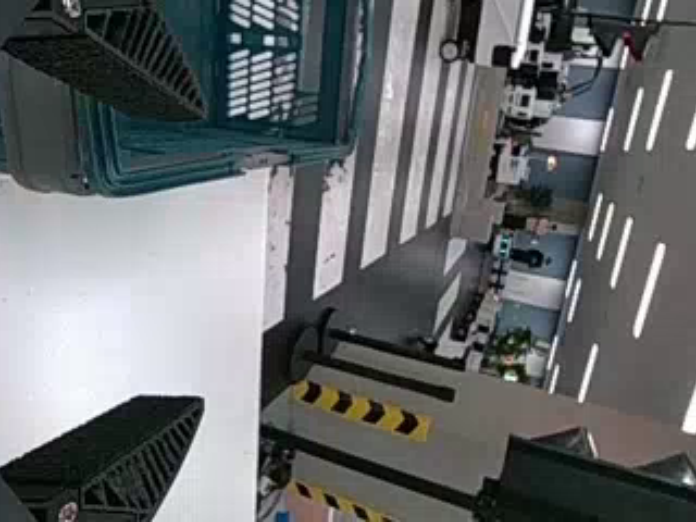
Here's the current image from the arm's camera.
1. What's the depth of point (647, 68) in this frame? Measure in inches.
About 349 inches.
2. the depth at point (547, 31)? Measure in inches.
Its depth is about 310 inches.
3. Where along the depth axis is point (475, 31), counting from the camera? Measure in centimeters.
About 403 centimeters from the camera.
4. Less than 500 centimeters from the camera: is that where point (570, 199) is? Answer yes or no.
No
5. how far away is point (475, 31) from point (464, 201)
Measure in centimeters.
Estimated: 303 centimeters.
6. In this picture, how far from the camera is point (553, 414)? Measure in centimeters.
The depth is 270 centimeters.
